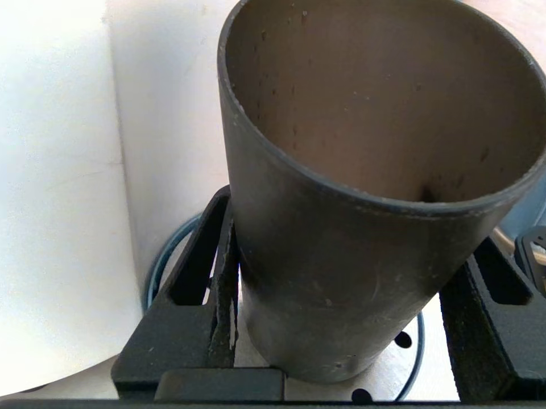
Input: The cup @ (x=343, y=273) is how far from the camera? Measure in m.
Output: Somewhere near 0.10 meters.
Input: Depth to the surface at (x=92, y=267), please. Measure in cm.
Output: 14 centimeters.
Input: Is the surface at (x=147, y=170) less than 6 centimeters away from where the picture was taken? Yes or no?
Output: no
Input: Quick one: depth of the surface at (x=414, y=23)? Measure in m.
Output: Estimated at 0.13 meters.
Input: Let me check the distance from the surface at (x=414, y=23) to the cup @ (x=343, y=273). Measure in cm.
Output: Just about 10 centimeters.
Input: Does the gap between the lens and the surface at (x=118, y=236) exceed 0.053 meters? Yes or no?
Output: yes
